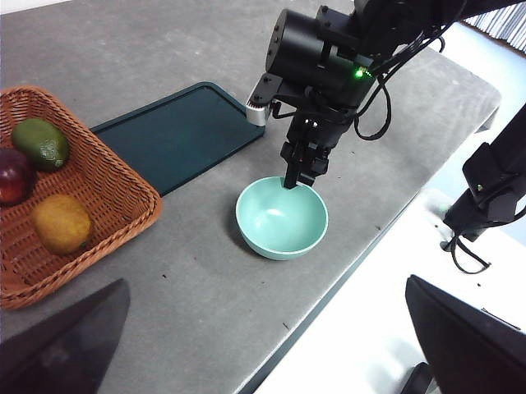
After a vertical cut through the gripper's center, which piece, left or right, should I keep to hold on to the red apple?
left
In a left-to-right scan of the image, is the red apple met before or after the midpoint?
before
